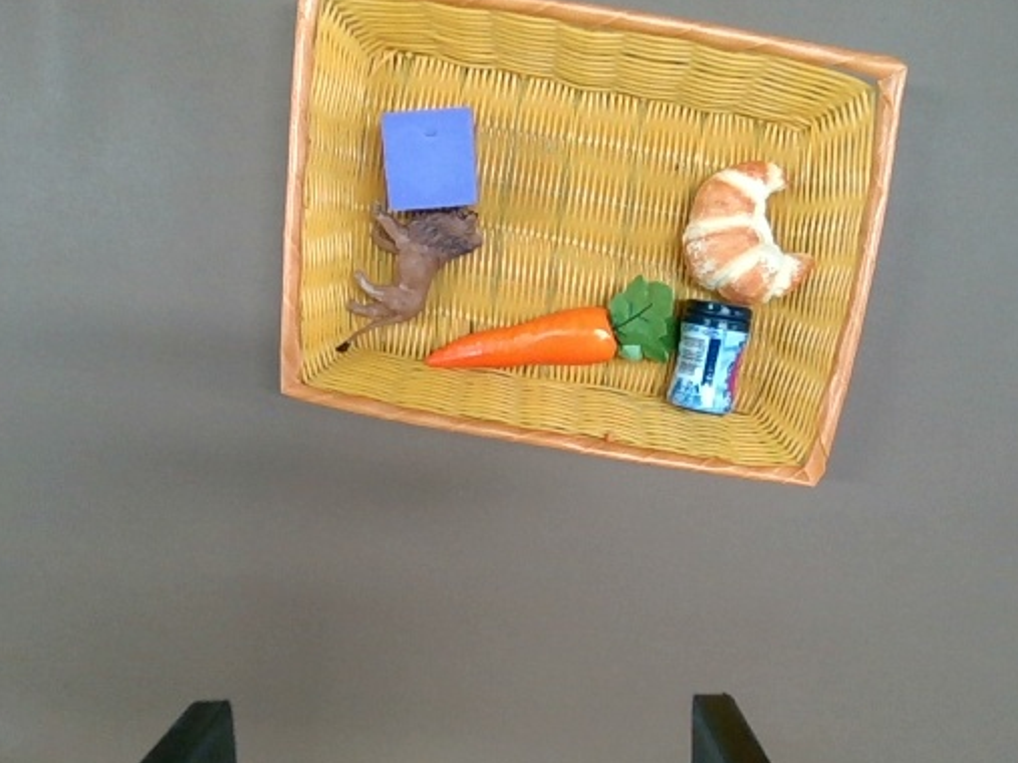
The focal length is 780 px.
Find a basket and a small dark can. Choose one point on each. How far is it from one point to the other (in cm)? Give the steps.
Basket: pixel (609, 111), depth ≈ 55.4 cm
Small dark can: pixel (717, 330), depth ≈ 54.7 cm
Offset in the image plane ≈ 17.5 cm
Depth offset = 55.4 − 54.7 = 0.7 cm
Straight-line distance = √(offset in the image plane² + depth offset²) = √(17.5² + 0.7²) = 17.5 cm
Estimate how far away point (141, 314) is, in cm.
59.8
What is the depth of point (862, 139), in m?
0.515
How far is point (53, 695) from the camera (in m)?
0.663
